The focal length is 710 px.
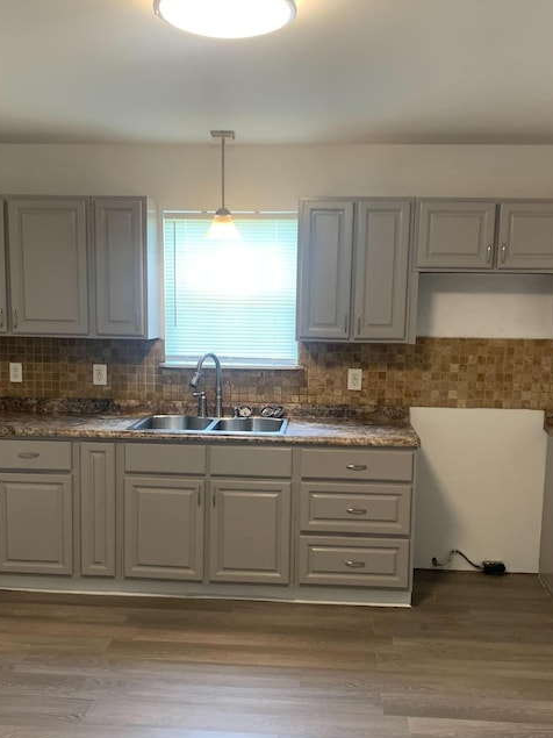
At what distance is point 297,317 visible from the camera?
12.7 ft

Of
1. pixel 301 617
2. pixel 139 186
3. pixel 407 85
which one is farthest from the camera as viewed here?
pixel 139 186

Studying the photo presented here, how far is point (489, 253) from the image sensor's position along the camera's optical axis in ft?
12.3

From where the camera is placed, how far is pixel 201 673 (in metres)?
2.90

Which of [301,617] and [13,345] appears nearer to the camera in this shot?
[301,617]

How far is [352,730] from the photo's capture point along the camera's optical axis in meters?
2.50

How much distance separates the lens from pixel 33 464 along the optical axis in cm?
366

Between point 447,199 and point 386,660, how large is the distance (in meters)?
2.28

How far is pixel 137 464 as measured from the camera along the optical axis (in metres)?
3.62

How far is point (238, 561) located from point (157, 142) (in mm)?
2347

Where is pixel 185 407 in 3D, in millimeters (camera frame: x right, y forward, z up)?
(-537, 4186, -228)

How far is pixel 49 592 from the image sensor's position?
3739 millimetres

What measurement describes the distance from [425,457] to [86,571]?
1.99 metres

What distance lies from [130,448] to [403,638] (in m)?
1.63

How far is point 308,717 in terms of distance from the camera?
2577mm

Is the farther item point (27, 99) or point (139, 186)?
point (139, 186)

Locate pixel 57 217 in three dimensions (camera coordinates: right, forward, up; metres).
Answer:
(-1.18, 3.87, 0.81)

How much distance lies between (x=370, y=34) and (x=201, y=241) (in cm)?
198

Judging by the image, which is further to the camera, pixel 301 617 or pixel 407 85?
pixel 301 617

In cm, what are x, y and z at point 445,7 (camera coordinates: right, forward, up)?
(49, 215, 105)

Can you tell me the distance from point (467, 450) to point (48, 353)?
251 centimetres

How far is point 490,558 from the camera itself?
4.13 meters

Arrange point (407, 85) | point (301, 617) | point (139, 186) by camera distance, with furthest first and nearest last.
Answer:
point (139, 186), point (301, 617), point (407, 85)
